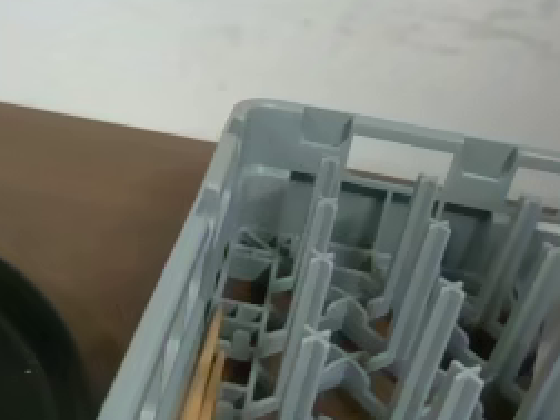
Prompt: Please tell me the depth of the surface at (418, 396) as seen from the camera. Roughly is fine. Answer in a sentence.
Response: The camera is 0.34 m from the surface at (418, 396).

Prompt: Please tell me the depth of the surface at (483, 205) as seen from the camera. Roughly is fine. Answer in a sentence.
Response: The camera is 0.47 m from the surface at (483, 205).

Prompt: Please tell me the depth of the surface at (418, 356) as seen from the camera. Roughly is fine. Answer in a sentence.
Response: The camera is 0.33 m from the surface at (418, 356).

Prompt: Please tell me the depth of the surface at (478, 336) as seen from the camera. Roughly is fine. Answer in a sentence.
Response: The camera is 0.44 m from the surface at (478, 336).

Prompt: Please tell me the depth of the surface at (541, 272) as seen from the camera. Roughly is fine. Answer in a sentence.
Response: The camera is 0.38 m from the surface at (541, 272).

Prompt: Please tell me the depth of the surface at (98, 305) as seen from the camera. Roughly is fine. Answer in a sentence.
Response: The camera is 0.40 m from the surface at (98, 305).

